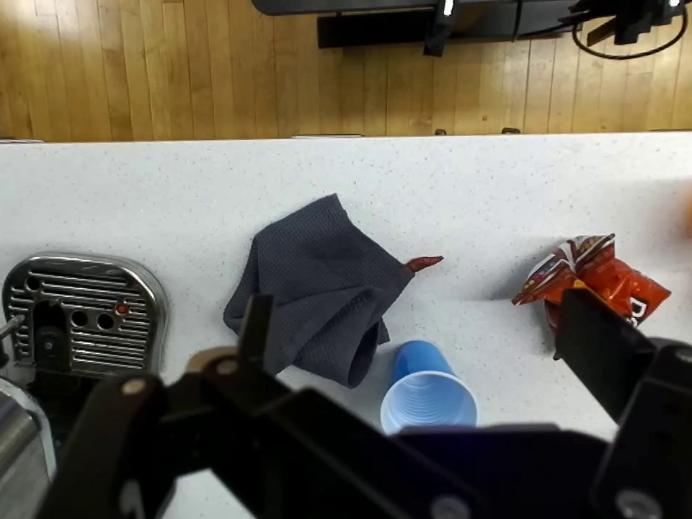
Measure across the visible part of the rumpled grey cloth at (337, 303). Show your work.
Physical size ~ 18.3 cm
Endpoints: (251, 247), (388, 336)
Apparent size = sqrt((388 - 251)**2 + (336 - 247)**2) = 163 px
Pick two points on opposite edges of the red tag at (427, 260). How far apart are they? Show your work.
Physical size ~ 3.9 cm
Endpoints: (407, 267), (442, 256)
Apparent size = sqrt((442 - 407)**2 + (267 - 256)**2) = 37 px
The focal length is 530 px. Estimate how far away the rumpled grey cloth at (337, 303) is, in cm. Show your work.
Distance from the camera = focal length * physical size / apparent size = 530 * 18.3 / 163 = 59.5 cm
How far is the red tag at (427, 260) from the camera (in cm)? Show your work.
Distance from the camera = focal length * physical size / apparent size = 530 * 3.9 / 37 = 55.9 cm
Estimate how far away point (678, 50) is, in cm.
125.5
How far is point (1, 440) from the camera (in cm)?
37.2
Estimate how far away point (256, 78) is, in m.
1.382
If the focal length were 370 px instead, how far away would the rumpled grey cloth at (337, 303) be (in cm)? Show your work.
Distance from the camera = focal length * physical size / apparent size = 370 * 18.3 / 163 = 41.5 cm
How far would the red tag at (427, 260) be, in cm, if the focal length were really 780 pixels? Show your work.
Distance from the camera = focal length * physical size / apparent size = 780 * 3.9 / 37 = 82.2 cm
